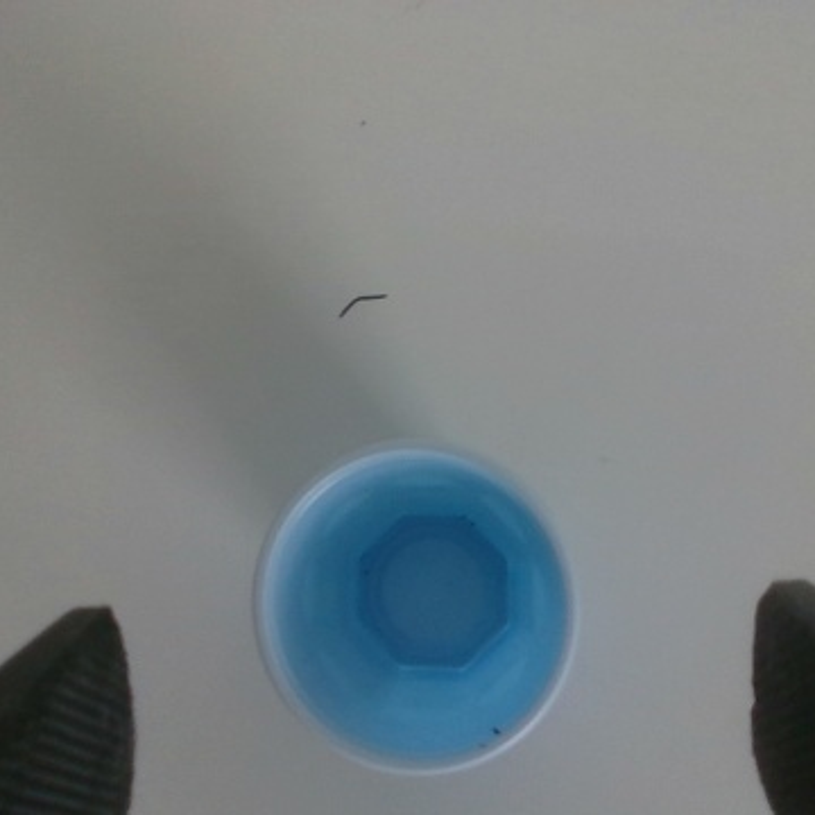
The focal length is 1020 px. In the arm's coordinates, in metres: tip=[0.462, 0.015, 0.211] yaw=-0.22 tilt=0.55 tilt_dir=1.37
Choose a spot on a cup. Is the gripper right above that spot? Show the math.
Cup: pixel (413, 601)
Where the gripper would land: (444, 632)
Offset right in the image ≈ -0.009 m
Offset up in the image ≈ 0.009 m
Image right, in the arm's axes = (cos(yaw), sin(yaw)) = (cos(-0.22), sin(-0.22)) = (0.976, -0.218)
Image up, in the arm's axes = (-sin(yaw), cos(yaw)) = (0.218, 0.976)
Move = offset right * image right + offset up * image up = -0.009 * (0.976, -0.218) + 0.009 * (0.218, 0.976) = (-0.007, 0.011) m
Target = tip + move = (0.462, 0.015) + (-0.007, 0.011) = (0.455, 0.026) m
Distance to move = sqrt((-0.007)^2 + 0.011^2) = 0.013 m
Lined up (within 0.02 m)? 0.013 < 0.02, so yes
